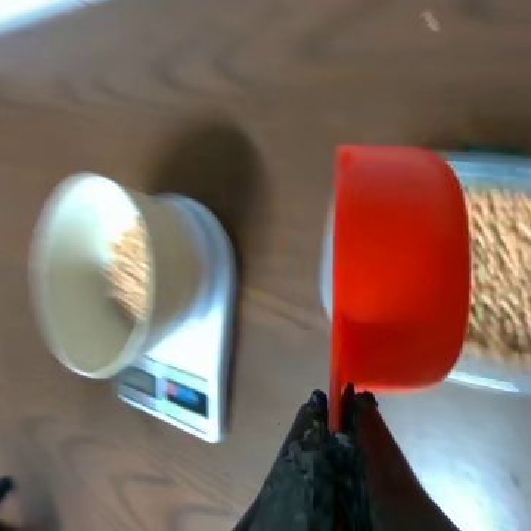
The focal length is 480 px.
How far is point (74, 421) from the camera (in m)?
0.598
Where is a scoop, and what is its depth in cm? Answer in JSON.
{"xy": [401, 223], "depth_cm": 9.8}
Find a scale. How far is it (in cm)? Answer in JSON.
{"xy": [171, 384], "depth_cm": 46.8}
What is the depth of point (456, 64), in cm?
33.7
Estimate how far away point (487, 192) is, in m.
0.272
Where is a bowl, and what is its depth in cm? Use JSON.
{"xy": [499, 171], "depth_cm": 25.3}
